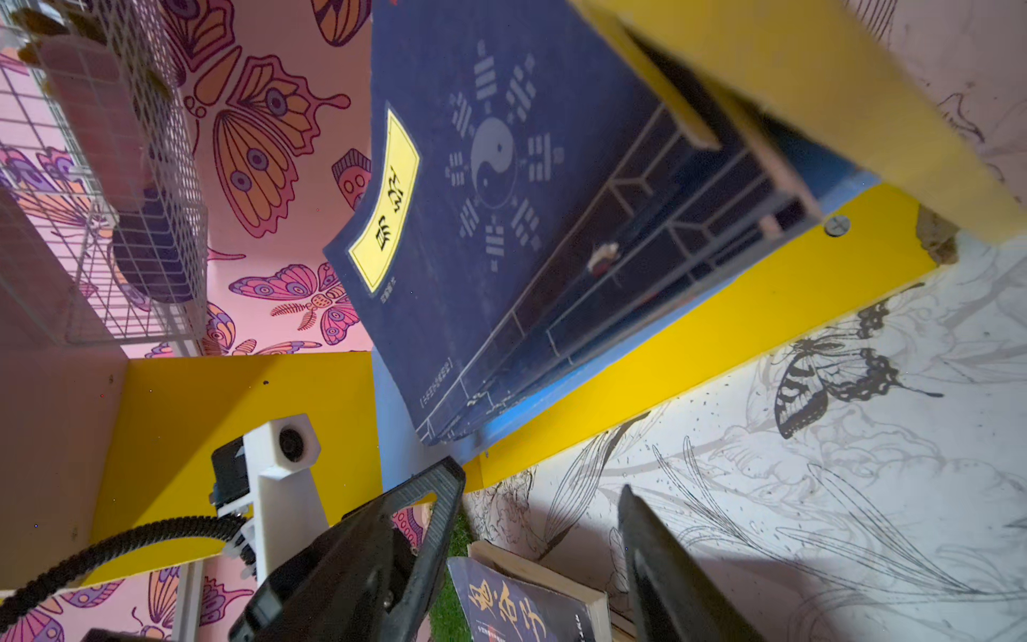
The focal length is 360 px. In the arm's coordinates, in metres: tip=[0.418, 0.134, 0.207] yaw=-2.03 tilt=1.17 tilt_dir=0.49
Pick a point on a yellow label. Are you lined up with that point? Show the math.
Yellow label: pixel (372, 250)
Going straight down, the gripper lands at: (833, 434)
Error right in the image ~ -0.129 m
Error up in the image ~ 0.096 m
Image right, in the arm's axes = (cos(yaw), sin(yaw)) = (cos(-2.03), sin(-2.03)) = (-0.443, -0.896)
Image up, in the arm's axes = (-sin(yaw), cos(yaw)) = (0.896, -0.443)
Move = error right * image right + error up * image up = -0.129 * (-0.443, -0.896) + 0.096 * (0.896, -0.443) = (0.143, 0.073) m
Goal = tip + move = (0.418, 0.134) + (0.143, 0.073) = (0.561, 0.207) m
Length of the move = sqrt(0.143**2 + 0.073**2) = 0.161 m
Lined up (within 0.02 m)? 0.161 >= 0.02, so no
